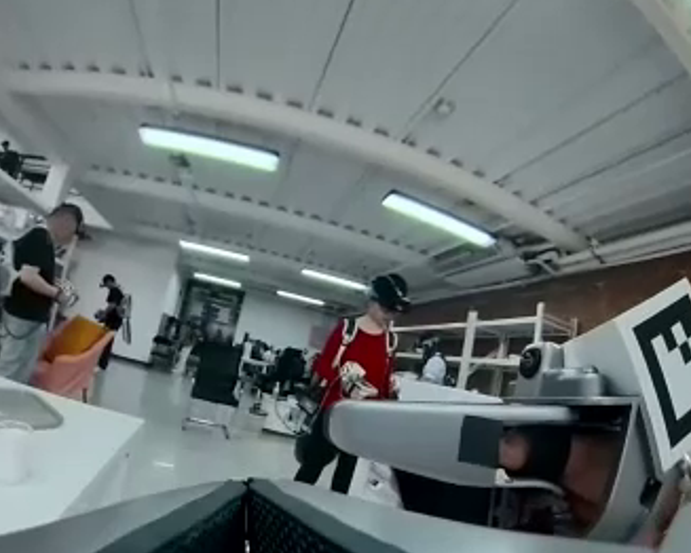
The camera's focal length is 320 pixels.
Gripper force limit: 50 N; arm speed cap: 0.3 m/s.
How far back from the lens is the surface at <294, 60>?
2.00 meters.

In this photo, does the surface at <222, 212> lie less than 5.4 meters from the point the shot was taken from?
Yes.

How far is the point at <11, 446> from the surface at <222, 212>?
4.17 meters.

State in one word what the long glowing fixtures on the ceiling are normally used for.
lighting

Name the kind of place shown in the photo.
an indoor lab or workshop

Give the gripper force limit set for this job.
50 N

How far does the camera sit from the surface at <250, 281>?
5.03 meters.

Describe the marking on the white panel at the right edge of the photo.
black and white square marker pattern

